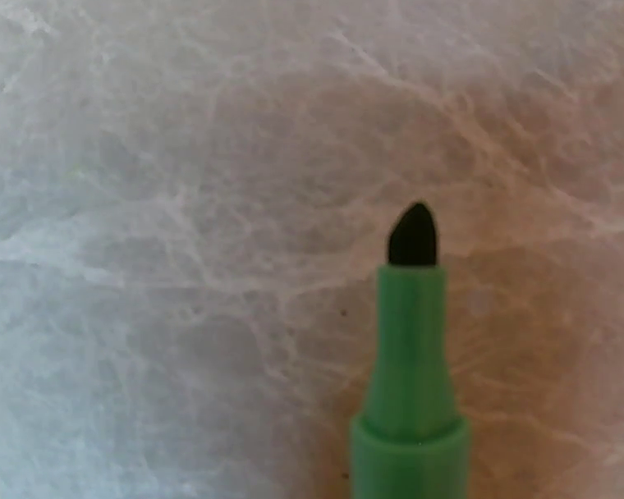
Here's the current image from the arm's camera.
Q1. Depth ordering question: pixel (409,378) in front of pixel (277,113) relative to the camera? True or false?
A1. True

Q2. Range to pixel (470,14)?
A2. 8.7 centimeters

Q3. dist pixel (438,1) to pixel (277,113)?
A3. 3.4 centimeters

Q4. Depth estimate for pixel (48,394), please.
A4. 9.3 centimeters

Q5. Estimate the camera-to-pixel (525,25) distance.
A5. 8.6 centimeters

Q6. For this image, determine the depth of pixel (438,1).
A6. 8.8 centimeters

